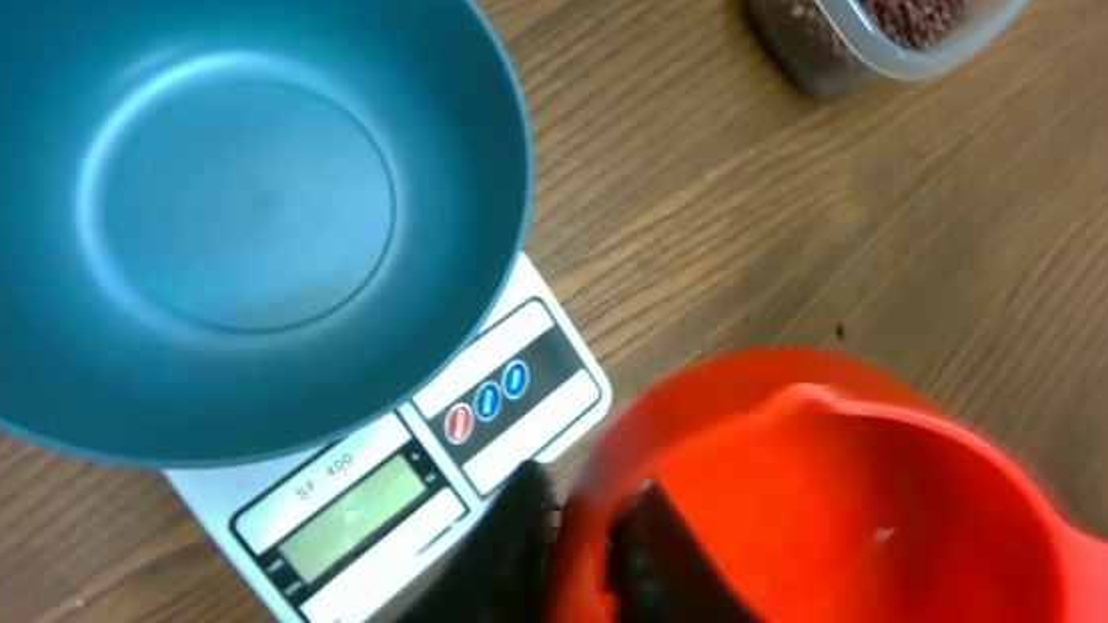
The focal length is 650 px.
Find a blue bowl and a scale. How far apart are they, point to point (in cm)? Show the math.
Blue bowl: pixel (239, 131), depth ≈ 23.1 cm
Scale: pixel (333, 521), depth ≈ 23.8 cm
Difference in the image plane ≈ 14.6 cm
Depth difference = 23.8 − 23.1 = 0.7 cm
Total distance = √(difference in the image plane² + depth difference²) = √(14.6² + 0.7²) = 14.6 cm
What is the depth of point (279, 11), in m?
0.225
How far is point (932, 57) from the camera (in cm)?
31.3
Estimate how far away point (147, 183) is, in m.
0.219
